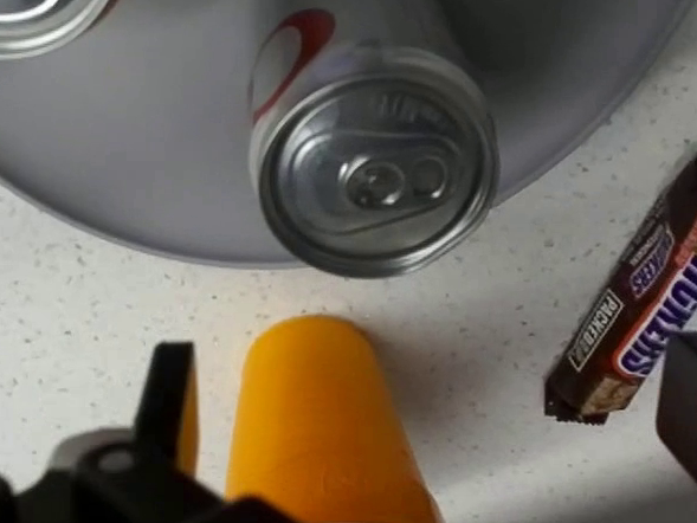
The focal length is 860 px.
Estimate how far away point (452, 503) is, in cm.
42.9
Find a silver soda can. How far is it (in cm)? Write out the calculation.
Position in the image: (372, 143)
Edge pixels: (251, 135), (466, 63)
Size in the image = √((466 − 251)² + (135 − 63)²) = 227 px
Physical size ≈ 4.7 cm
Distance from the camera = focal length × physical size / size in the image = 860 × 4.7 / 227 = 17.8 cm
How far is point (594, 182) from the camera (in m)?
0.32
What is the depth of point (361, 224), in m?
0.19
